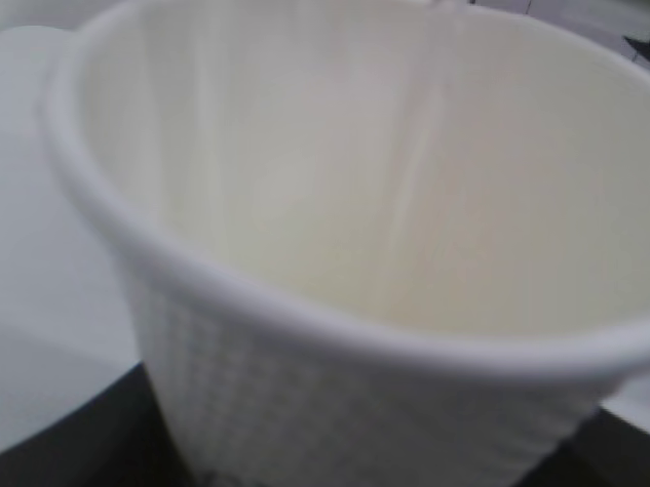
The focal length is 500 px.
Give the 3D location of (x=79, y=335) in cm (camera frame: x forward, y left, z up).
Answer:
(23.8, 11.4, -4.3)

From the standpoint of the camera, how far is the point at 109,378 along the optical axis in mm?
224

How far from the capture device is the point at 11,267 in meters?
0.27

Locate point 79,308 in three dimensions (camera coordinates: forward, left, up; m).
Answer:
(0.251, 0.120, -0.032)

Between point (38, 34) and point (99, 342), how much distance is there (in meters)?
0.44

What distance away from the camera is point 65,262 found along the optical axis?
0.27 m

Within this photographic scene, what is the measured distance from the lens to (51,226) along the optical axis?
11.66 inches

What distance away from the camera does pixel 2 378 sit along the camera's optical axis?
21.4 centimetres

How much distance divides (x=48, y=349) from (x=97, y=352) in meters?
0.02

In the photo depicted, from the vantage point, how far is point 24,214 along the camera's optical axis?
0.986 feet

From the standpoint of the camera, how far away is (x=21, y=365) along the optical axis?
22.1 cm

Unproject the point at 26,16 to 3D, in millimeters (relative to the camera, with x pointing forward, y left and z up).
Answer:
(544, 324, 246)

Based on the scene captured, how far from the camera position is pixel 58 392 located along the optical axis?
0.21 meters

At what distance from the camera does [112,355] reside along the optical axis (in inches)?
9.14
